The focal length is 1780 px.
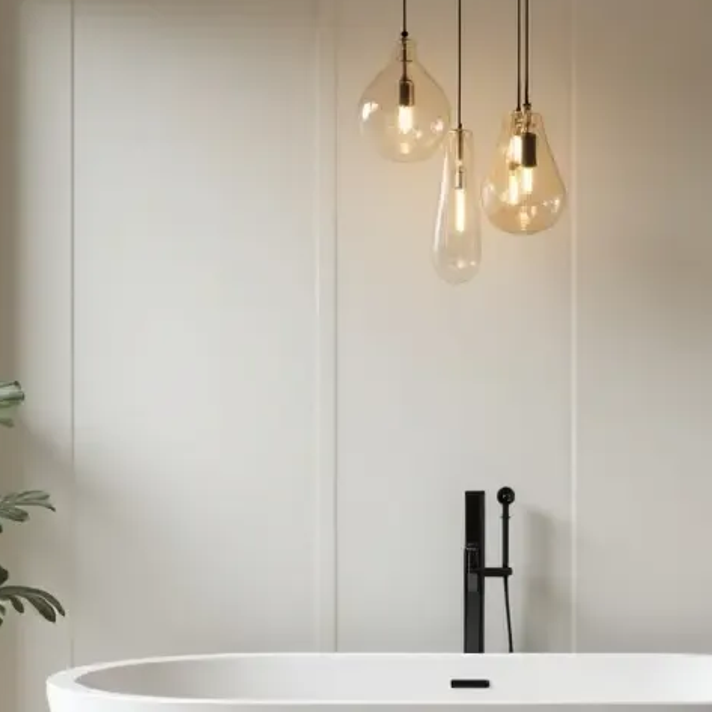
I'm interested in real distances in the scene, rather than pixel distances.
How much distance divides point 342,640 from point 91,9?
66.2 inches

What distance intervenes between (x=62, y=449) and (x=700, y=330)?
1602mm

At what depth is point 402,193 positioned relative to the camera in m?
4.40

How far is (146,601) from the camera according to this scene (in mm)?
4405

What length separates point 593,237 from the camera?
14.3ft

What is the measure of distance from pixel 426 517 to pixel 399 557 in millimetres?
120

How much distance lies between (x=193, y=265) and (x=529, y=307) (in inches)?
32.9

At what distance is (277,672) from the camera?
410 cm

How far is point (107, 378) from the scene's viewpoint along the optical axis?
4.43 metres

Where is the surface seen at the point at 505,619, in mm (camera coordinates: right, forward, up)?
(363, 4318, -642)

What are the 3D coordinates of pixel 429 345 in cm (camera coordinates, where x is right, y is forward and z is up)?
(18, 439, 3)

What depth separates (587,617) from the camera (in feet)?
14.2

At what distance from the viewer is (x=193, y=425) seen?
4410 millimetres

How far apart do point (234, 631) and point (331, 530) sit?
0.35 m

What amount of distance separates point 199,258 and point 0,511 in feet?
2.79

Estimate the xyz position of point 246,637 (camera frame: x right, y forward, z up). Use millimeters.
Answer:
(-269, 4394, -693)

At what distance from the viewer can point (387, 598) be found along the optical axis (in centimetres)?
436

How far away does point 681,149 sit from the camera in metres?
4.35
